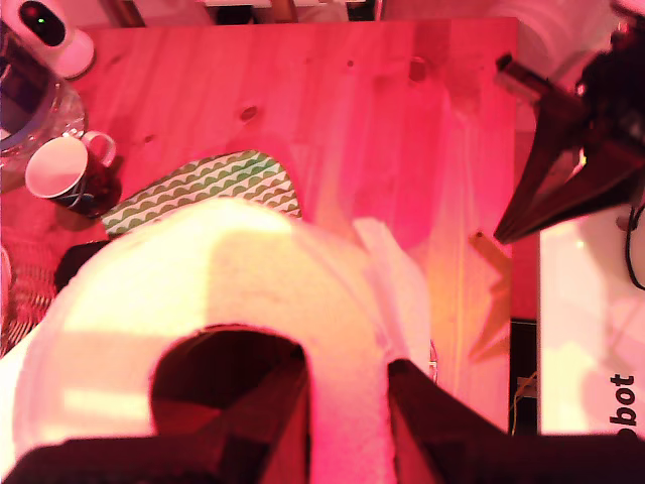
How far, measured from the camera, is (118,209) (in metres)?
0.539

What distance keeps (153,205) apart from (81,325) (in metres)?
0.474

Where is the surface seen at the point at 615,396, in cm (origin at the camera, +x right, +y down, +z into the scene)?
(26.5, 13.8, 42.3)

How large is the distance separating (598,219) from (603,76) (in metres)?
0.273

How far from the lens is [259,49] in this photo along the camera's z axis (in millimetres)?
662

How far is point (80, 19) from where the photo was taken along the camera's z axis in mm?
785

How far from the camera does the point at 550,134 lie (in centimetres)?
26.6

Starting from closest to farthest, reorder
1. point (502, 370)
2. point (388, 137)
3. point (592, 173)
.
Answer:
point (592, 173) → point (502, 370) → point (388, 137)

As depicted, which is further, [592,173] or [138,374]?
[592,173]

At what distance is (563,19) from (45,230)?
4.148 ft

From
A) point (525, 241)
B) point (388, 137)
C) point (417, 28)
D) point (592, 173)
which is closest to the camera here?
point (592, 173)

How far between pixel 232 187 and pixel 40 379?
0.466 metres

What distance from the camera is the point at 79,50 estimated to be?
68.5 centimetres

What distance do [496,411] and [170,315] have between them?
1.391 feet

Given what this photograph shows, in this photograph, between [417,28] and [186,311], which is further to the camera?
[417,28]

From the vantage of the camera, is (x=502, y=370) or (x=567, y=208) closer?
(x=567, y=208)

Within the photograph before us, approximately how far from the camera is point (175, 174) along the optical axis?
0.550m

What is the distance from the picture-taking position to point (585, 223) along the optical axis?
486 mm

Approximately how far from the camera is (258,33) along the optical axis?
2.210 ft

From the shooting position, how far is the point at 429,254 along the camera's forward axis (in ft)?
1.677

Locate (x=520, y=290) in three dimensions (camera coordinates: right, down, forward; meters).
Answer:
(0.201, 0.046, 0.480)

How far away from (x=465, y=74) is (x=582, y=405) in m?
0.406

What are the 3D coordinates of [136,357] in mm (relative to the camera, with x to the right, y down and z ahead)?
(-41, 23, 97)
